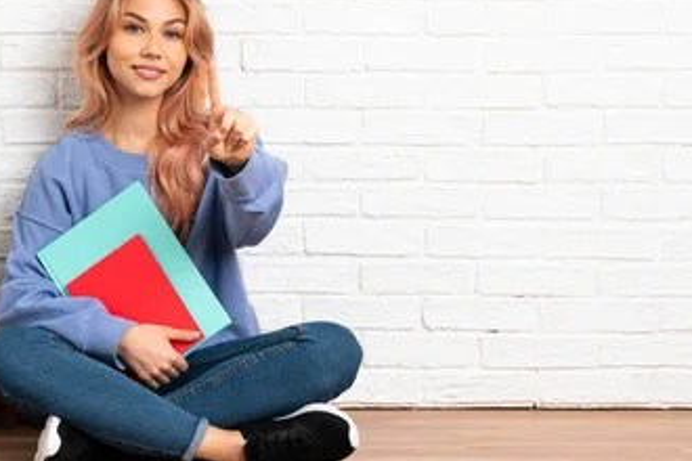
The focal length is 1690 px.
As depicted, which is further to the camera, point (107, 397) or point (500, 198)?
point (500, 198)

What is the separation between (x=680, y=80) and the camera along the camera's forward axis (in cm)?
362

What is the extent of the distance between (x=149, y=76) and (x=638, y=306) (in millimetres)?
1159

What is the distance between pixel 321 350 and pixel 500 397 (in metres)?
0.64

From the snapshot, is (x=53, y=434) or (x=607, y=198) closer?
(x=53, y=434)

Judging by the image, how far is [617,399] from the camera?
145 inches

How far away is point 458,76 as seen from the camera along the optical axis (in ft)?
11.8

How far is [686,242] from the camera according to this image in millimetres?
3649

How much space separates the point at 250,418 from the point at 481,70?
945 millimetres

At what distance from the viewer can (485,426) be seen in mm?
3487

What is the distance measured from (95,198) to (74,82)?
0.33 m

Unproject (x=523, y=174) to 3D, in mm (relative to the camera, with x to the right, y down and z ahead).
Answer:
(378, -119, 3627)

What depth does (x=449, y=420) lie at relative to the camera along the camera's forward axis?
11.7 ft

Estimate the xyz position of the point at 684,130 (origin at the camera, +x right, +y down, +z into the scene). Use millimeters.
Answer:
(721, -212, 3629)

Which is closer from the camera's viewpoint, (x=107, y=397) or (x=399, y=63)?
(x=107, y=397)

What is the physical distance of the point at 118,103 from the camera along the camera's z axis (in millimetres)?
3457

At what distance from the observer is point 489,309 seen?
11.9ft

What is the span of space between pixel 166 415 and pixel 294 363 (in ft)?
0.88

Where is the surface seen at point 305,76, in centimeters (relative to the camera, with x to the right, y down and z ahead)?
(-9, -33, 358)

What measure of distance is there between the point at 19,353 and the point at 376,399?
2.91ft

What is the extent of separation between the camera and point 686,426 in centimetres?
351
